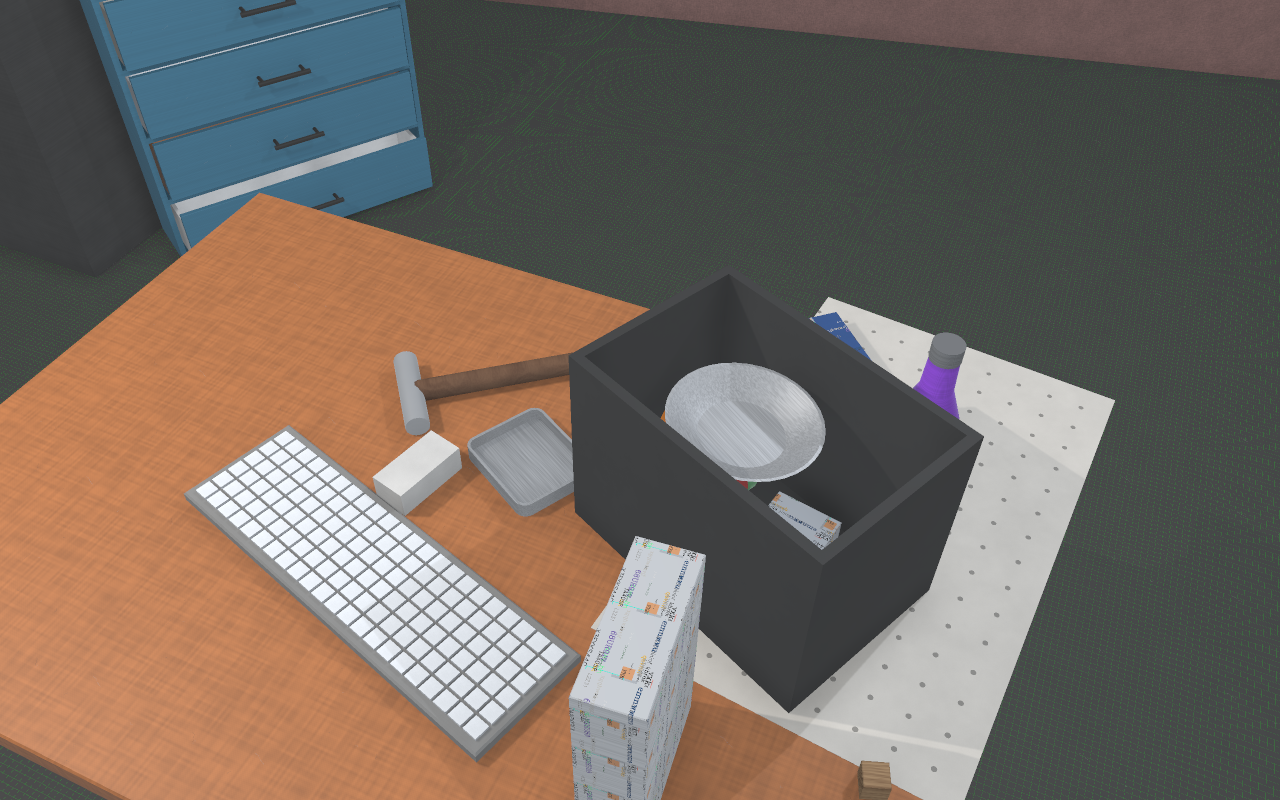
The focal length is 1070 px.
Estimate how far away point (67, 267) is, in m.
2.40
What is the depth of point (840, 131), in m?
2.87
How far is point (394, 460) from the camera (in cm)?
110.9
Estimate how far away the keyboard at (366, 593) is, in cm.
102.2
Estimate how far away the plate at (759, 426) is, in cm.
102.7
